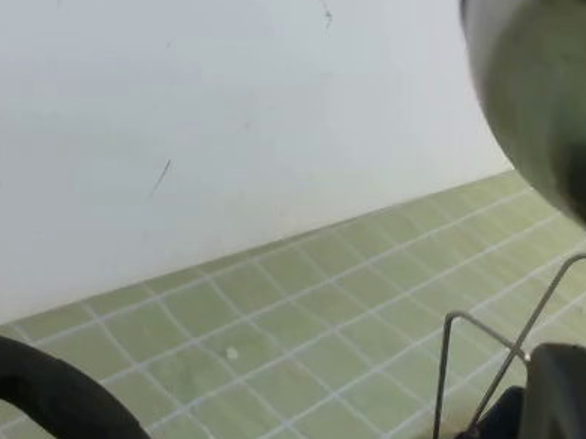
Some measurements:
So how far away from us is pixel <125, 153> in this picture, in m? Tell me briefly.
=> Pixel <125, 153> lies at roughly 0.533 meters from the camera.
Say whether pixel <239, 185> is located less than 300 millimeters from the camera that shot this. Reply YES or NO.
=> NO
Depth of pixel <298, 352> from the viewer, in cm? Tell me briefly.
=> Pixel <298, 352> sits 63.0 centimeters from the camera.
